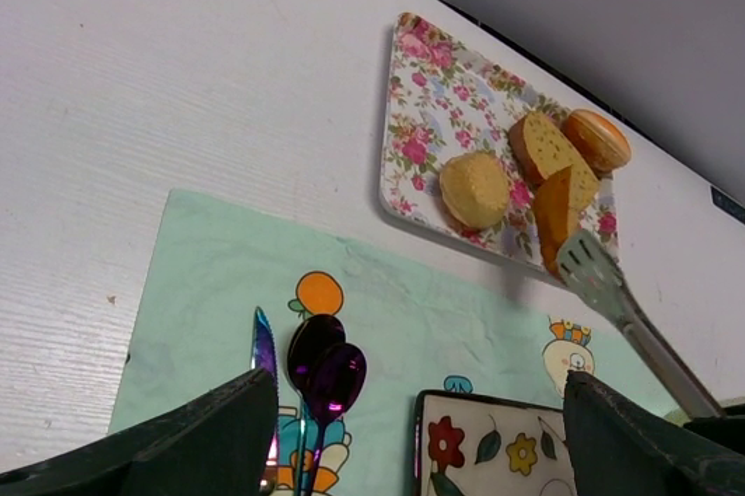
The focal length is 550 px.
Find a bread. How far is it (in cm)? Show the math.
Location: (605, 147)
Endpoints: (574, 110), (620, 167)
Apparent span = sqrt((620 - 574)^2 + (167 - 110)^2) = 73 px
True span ≈ 8.0 cm
Depth = focal length * true span / apparent span = 550 * 8.0 / 73 = 60.3 cm
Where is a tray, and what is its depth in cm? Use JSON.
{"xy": [453, 104], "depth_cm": 52.3}
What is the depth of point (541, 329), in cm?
51.9
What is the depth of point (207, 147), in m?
0.373
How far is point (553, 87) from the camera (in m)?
0.638
